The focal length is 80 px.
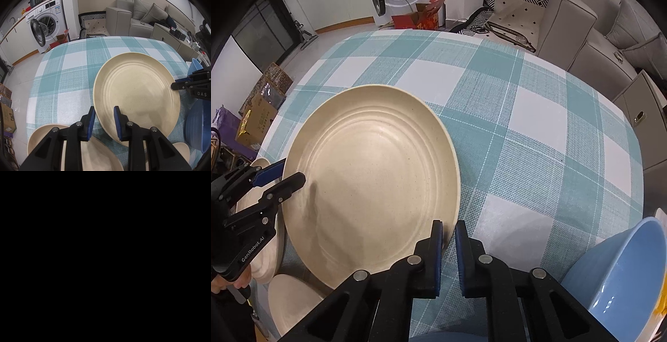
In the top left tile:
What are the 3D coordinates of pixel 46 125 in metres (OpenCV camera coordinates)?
(-0.106, 0.069, 0.105)

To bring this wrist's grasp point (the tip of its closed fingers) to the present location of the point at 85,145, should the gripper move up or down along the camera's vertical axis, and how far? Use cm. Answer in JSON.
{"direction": "down", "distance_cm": 6.3}

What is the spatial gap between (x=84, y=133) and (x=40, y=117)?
151 mm

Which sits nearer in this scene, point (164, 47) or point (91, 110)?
point (91, 110)

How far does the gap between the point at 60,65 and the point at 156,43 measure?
445 mm

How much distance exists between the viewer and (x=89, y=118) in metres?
0.09

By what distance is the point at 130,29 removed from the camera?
2.678 feet

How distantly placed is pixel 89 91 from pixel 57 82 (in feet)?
0.31

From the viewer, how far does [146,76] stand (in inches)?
6.88

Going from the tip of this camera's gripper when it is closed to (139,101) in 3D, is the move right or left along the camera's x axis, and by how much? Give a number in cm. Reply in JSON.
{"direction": "right", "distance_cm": 7.1}

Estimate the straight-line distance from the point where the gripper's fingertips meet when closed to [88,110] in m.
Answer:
0.04

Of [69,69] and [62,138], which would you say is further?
[69,69]

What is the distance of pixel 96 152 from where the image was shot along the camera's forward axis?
0.10 meters

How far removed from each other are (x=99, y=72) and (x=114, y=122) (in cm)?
9.0

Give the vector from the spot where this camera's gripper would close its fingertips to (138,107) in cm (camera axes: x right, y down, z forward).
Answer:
(6.5, 0.5, 1.6)

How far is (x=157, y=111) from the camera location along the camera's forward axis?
0.467 ft

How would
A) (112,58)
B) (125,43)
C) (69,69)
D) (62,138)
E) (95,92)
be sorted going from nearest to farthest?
1. (62,138)
2. (95,92)
3. (112,58)
4. (69,69)
5. (125,43)

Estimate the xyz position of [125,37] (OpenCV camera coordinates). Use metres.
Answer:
(0.092, -0.232, 0.312)

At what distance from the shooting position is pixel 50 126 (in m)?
0.11

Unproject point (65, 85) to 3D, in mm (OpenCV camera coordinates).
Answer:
(-95, -5, 181)

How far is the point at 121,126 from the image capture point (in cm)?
7.4

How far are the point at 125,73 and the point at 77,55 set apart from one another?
16.6cm

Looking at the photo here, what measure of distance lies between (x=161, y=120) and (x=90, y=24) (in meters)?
1.80

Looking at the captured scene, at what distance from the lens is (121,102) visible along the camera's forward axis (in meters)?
0.15

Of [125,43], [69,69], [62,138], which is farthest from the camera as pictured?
[125,43]

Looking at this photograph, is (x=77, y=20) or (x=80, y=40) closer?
(x=80, y=40)

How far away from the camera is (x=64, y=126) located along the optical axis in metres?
0.11
